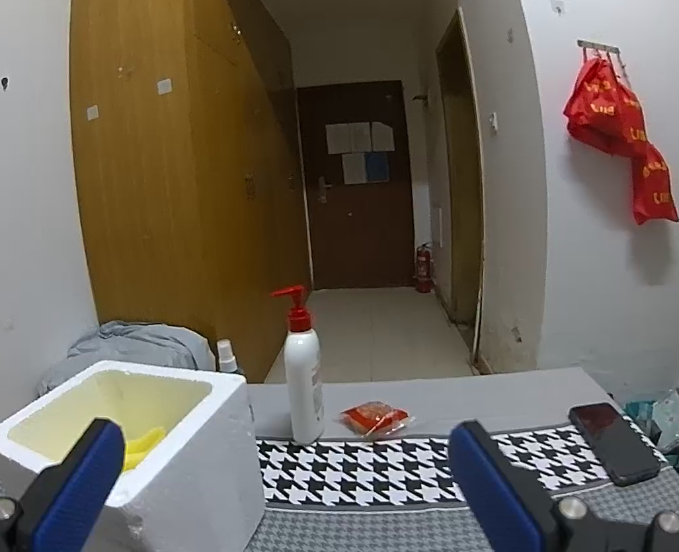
Input: At which pixel can you see the dark phone, and how far away, in centimetres?
Output: x=613, y=443, 39.1 centimeters
Input: is there a small red packet here
Yes or no?
Output: yes
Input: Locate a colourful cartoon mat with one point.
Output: not in view
